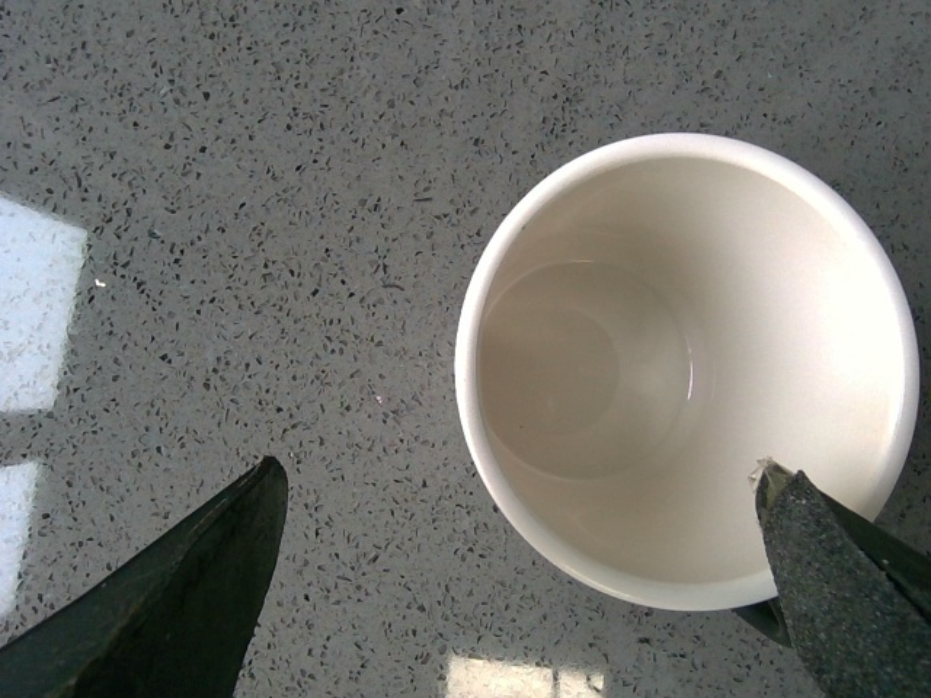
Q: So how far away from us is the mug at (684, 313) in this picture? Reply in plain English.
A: It's roughly 193 mm from the lens.
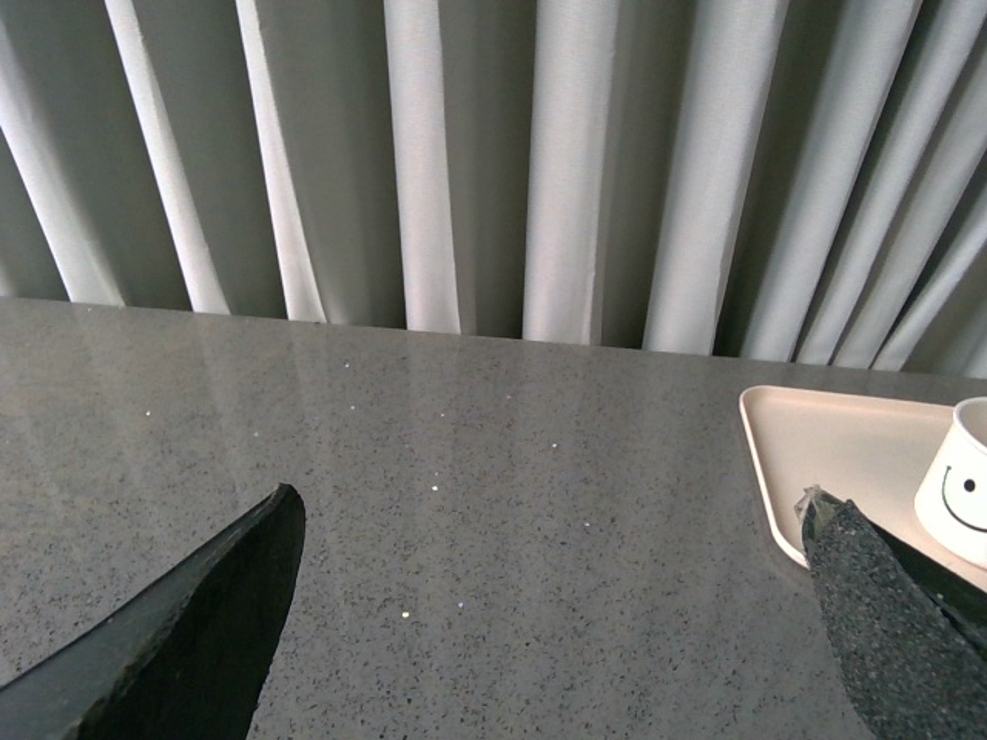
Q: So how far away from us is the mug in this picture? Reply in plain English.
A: It's roughly 407 mm from the lens.
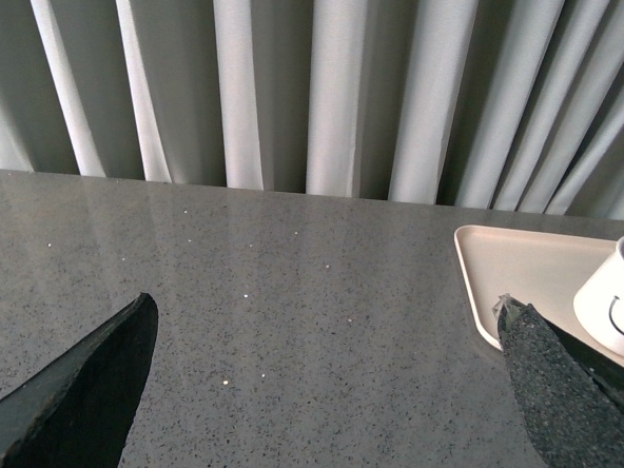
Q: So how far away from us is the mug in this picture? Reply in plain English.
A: It's roughly 404 mm from the lens.
